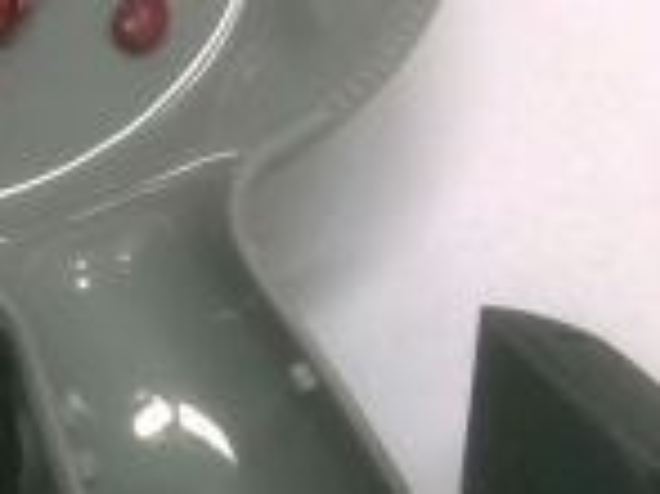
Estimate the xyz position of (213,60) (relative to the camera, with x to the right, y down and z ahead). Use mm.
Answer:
(-18, -28, 150)

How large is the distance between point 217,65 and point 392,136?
31mm

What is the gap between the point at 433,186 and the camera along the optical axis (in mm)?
158

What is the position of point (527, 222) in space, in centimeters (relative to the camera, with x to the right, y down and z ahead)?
(3.0, -0.3, 16.1)

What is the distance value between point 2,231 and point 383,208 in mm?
60

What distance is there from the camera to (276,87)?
0.143m

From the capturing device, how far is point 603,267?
0.529 feet

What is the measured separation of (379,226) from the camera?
0.494 feet

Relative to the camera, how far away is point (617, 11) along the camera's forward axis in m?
0.193

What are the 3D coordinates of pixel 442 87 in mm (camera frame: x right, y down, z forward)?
(17, -26, 169)

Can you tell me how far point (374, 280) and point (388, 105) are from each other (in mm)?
33

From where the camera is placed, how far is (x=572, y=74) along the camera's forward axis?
0.181 meters

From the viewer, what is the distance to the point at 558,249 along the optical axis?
0.525ft

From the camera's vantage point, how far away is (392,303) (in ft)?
0.475

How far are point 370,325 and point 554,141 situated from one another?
0.168 feet

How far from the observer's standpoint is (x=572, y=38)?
0.185 m
